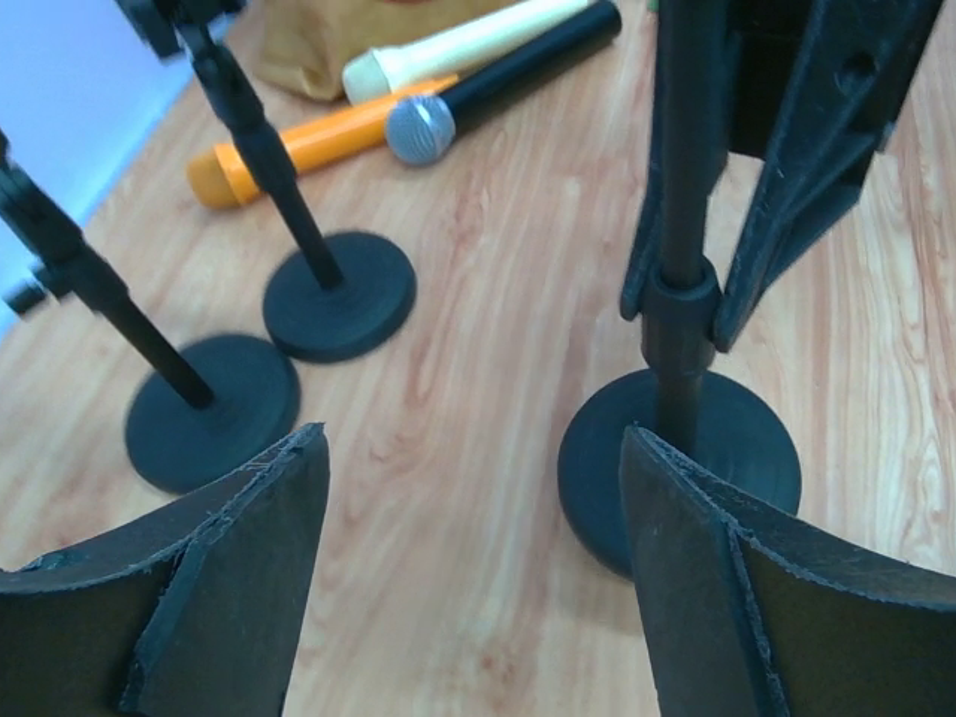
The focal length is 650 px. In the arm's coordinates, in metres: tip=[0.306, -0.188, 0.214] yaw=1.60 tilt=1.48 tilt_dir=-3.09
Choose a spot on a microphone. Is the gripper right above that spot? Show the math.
Microphone: at (429, 118)
Going straight down, the gripper lands at: (559, 627)
Gap right in the picture ≈ -0.071 m
Gap up in the picture ≈ 0.352 m
Picture right, in the arm's axes = (cos(yaw), sin(yaw)) = (cos(1.60), sin(1.60)) = (-0.029, 1.000)
Picture up, in the arm's axes = (-sin(yaw), cos(yaw)) = (-1.000, -0.029)
Move = gap right × picture right + gap up × picture up = -0.071 × (-0.029, 1.000) + 0.352 × (-1.000, -0.029) = (-0.350, -0.081) m
Target = tip + move = (0.306, -0.188) + (-0.350, -0.081) = (-0.044, -0.269) m
Distance to move = √((-0.350)² + (-0.081)²) = 0.359 m
Lined up (within 0.02 m)? 0.359 ≥ 0.02, so no
